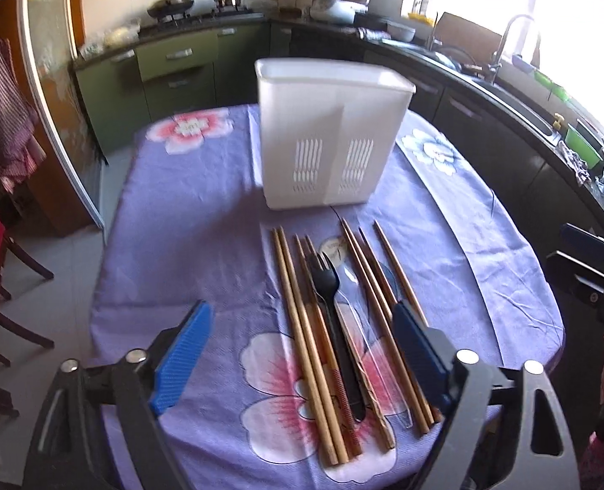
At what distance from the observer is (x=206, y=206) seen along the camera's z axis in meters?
0.29

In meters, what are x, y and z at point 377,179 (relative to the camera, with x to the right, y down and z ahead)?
(0.086, -0.075, 0.282)

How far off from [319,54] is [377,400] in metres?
1.39

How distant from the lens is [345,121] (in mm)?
210

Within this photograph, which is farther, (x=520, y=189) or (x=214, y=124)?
(x=520, y=189)

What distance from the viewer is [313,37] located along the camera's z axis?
3.286 ft

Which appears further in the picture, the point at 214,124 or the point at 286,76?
the point at 214,124

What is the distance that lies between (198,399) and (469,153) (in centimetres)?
91.1

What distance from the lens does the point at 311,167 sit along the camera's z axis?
9.88 inches

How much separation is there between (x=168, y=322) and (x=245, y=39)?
67.84 inches

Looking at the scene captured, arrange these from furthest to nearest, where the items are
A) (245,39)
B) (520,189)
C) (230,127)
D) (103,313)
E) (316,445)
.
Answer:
(245,39)
(520,189)
(230,127)
(103,313)
(316,445)

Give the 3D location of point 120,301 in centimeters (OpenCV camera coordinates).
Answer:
(-18.2, 5.8, 21.1)

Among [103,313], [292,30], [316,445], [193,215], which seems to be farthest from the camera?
[292,30]

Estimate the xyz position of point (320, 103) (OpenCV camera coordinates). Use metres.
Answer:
(0.015, -0.116, 0.190)

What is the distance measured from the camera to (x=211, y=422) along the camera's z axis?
163 mm

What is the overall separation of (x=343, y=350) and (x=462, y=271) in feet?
0.58

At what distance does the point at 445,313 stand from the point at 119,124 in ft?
6.07

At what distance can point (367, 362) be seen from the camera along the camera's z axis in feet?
0.67

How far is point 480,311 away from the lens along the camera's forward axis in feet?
0.78

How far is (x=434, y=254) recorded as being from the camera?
279 millimetres

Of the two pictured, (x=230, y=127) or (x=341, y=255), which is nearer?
(x=341, y=255)

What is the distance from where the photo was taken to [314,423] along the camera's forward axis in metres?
0.17

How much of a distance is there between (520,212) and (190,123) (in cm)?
90.3
